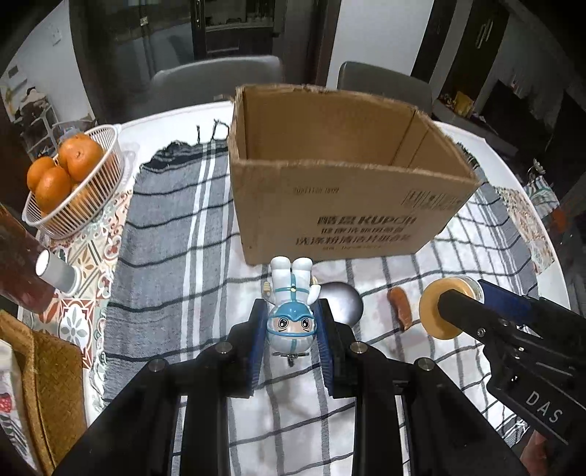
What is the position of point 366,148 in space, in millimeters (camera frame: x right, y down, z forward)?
(108, -141, 283)

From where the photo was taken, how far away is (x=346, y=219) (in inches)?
7.36

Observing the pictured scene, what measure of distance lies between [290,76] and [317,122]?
1432 millimetres

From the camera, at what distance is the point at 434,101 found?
1.859 meters

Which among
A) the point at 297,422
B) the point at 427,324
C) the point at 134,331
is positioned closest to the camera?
the point at 427,324

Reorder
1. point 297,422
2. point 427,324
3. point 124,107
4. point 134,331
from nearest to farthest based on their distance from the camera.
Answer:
point 427,324 → point 297,422 → point 134,331 → point 124,107

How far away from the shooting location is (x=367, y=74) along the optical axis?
1.605ft

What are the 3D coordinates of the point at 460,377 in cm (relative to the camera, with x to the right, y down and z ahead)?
(22.8, 17.2, 19.8)

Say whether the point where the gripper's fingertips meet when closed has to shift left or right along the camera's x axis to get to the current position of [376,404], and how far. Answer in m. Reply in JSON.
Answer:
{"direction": "right", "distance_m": 0.026}

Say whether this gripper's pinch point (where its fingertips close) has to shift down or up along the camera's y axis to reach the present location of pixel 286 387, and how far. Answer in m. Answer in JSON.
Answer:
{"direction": "down", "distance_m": 0.105}

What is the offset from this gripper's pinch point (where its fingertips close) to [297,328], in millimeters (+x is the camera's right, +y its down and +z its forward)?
(4, 2, -31)

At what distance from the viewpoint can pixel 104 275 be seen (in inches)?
9.09

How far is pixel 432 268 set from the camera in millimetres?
274

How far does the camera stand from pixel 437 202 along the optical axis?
173mm

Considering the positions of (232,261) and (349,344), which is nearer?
(349,344)

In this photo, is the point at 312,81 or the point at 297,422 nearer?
the point at 297,422

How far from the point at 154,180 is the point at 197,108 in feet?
0.883

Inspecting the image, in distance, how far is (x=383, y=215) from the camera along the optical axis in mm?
187

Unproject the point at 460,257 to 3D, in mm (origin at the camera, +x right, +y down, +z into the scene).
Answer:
(276, 14, 289)

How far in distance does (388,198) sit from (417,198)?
3.0cm

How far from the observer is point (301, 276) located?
0.121 meters

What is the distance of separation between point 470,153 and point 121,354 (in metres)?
0.865

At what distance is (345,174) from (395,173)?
0.038 meters

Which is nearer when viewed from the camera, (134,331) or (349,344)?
(349,344)

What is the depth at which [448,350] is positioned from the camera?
0.217 m

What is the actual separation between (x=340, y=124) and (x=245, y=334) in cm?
26.2

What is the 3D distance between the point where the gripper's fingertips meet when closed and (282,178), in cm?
8.0
